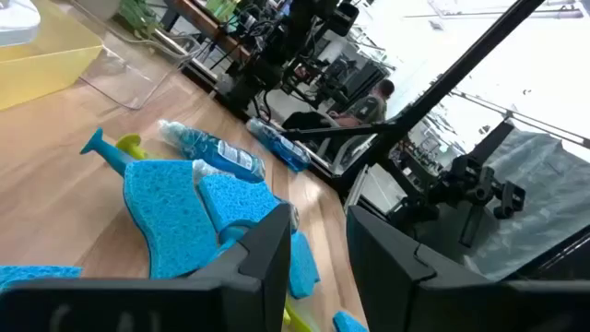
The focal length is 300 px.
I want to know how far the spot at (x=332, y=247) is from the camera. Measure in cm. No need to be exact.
58 centimeters
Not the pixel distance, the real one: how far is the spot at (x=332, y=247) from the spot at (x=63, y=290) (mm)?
571 millimeters
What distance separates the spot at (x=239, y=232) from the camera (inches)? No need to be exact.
12 inches
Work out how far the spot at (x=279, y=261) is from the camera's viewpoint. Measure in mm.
76 millimeters
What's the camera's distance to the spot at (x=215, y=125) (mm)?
658 millimeters
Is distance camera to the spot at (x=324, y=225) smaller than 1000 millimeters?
yes
